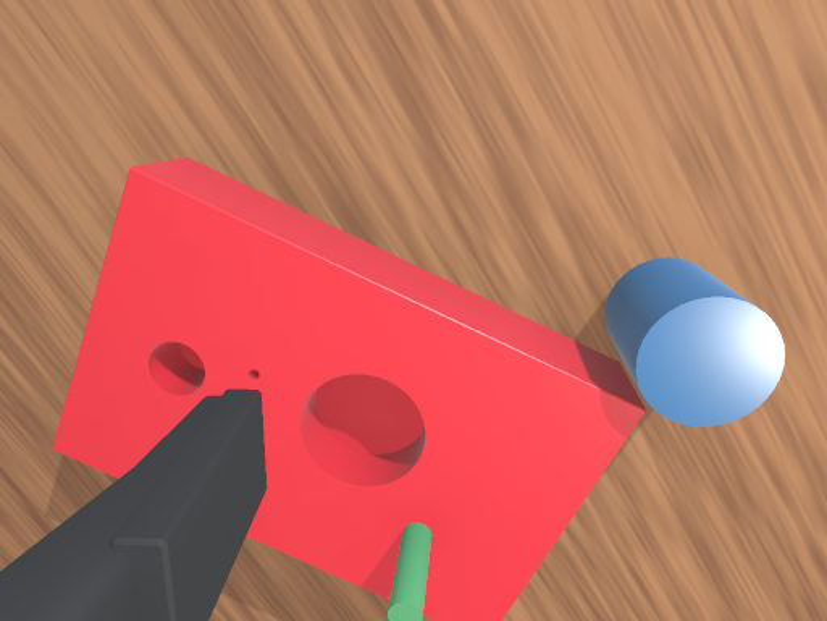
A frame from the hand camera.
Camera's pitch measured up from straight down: 20°
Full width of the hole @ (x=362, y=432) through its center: 5.1 cm
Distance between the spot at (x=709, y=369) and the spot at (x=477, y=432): 8.7 cm
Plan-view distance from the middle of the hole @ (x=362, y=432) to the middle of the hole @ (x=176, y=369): 7.9 cm
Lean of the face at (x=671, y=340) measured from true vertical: 90°
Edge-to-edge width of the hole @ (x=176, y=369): 2.4 cm
